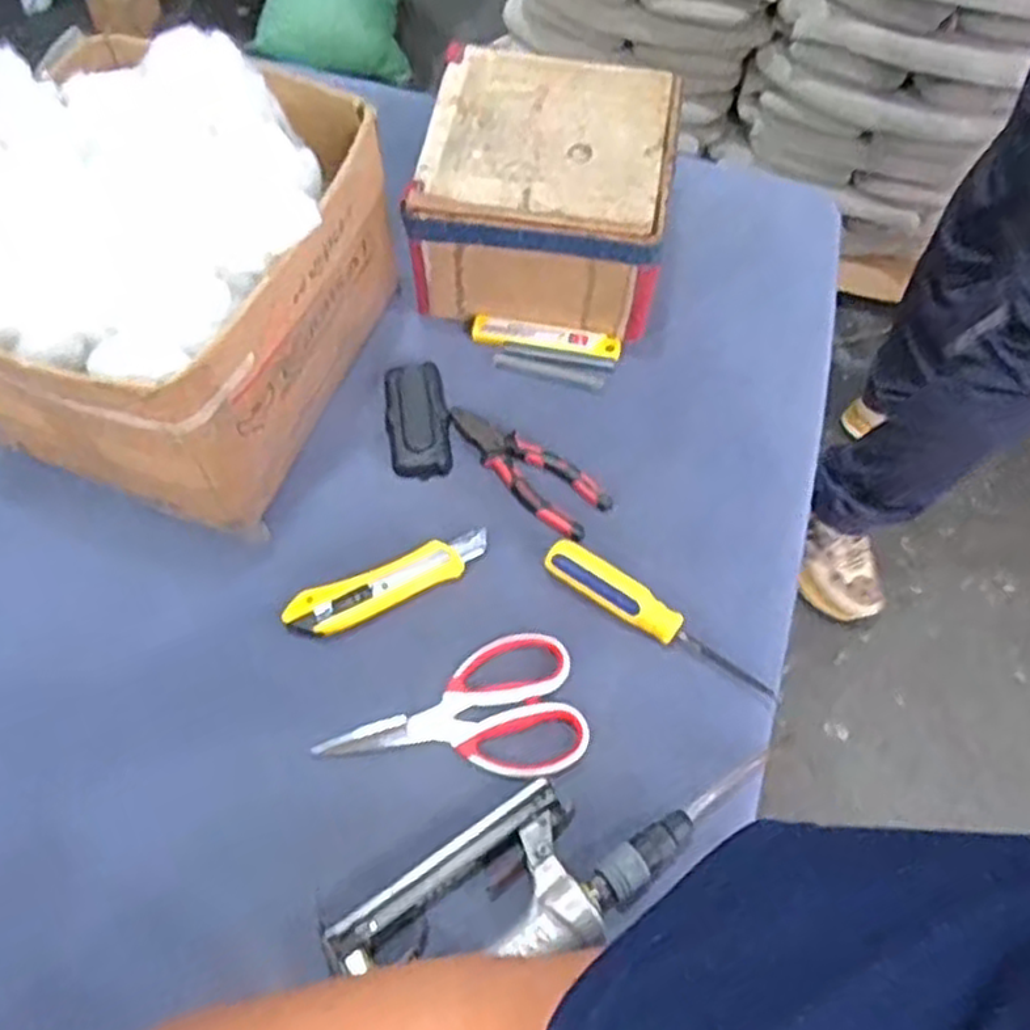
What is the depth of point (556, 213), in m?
0.748
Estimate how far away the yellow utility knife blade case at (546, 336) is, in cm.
80.8
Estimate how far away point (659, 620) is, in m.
0.666
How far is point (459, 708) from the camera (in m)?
0.640
